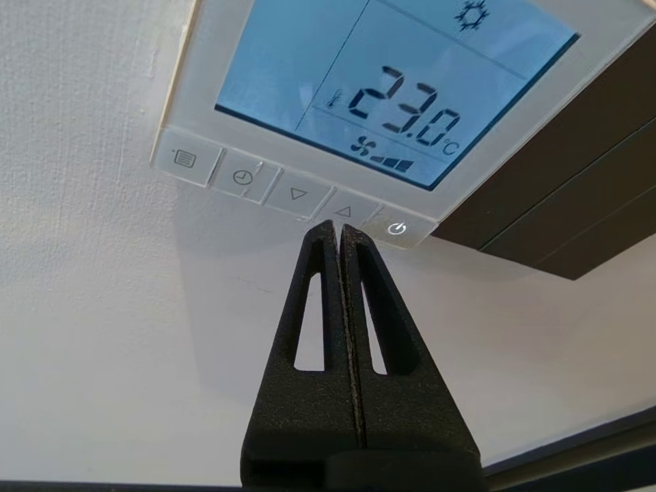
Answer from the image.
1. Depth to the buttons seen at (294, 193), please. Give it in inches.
4.9
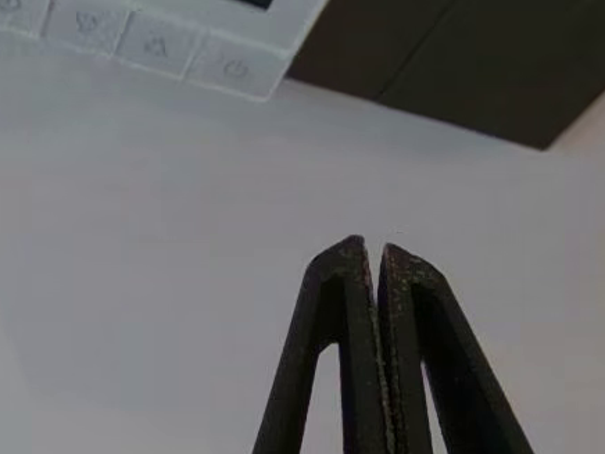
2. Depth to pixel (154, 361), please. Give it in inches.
13.1
